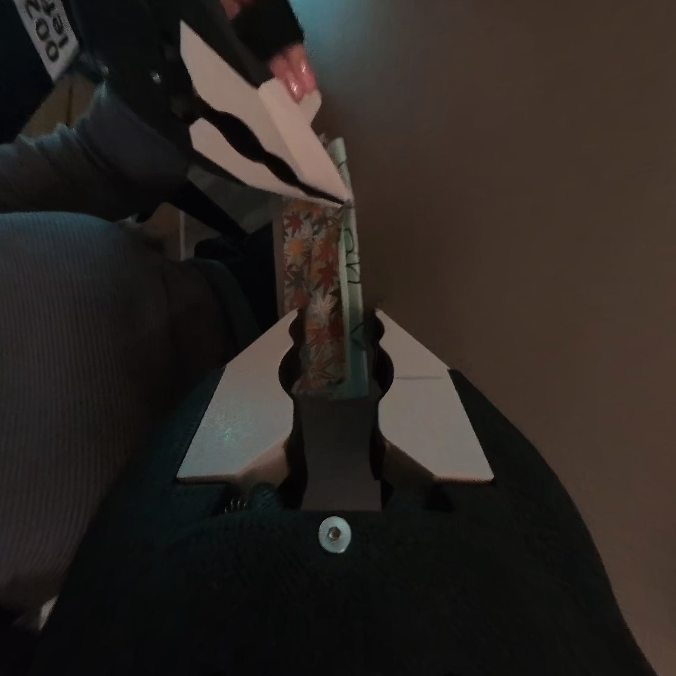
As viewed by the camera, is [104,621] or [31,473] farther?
[31,473]

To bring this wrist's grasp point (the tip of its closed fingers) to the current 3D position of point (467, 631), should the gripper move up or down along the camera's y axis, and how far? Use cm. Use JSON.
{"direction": "down", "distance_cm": 5.5}

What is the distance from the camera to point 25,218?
0.247 meters

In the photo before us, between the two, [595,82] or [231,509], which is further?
[595,82]

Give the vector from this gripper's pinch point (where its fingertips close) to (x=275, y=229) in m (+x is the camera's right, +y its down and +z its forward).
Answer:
(-0.045, -0.065, 0.054)

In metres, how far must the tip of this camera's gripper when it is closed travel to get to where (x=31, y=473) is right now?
0.238

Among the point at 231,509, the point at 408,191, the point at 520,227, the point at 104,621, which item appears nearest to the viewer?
the point at 104,621

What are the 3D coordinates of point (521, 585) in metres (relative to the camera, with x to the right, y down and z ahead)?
(0.029, 0.039, 0.044)

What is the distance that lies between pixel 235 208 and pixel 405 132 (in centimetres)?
161.4

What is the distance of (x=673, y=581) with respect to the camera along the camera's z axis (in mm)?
92

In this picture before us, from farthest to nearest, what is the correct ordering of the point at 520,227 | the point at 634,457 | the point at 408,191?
the point at 408,191, the point at 520,227, the point at 634,457

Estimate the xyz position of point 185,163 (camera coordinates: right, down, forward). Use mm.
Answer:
(-178, -203, 330)

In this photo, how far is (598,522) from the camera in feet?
0.338

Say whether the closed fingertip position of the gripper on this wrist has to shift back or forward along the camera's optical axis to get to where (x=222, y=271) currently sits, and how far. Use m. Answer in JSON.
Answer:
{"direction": "forward", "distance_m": 0.224}

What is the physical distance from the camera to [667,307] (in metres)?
0.098

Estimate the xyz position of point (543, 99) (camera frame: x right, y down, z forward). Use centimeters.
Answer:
(8.9, -10.4, 12.3)

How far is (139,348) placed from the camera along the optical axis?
25.0 cm

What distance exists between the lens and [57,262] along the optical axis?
0.759ft

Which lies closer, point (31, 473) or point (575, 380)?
point (575, 380)

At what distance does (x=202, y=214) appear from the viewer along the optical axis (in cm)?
51.7

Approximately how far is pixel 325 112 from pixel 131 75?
0.361 ft

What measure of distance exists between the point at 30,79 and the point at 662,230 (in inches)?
10.66

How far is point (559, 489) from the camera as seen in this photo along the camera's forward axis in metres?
0.061

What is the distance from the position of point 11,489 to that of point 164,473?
23.0cm

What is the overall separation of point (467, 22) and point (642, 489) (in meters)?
0.220

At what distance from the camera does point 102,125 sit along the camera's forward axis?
27.8cm
